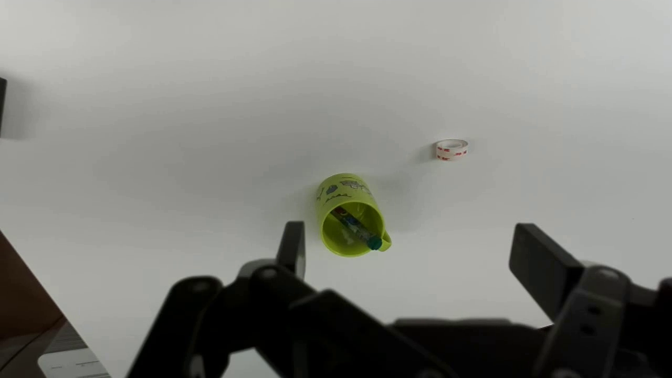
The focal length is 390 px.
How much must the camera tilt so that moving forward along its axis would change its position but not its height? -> 65 degrees
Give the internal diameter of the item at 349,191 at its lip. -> 8.0 cm
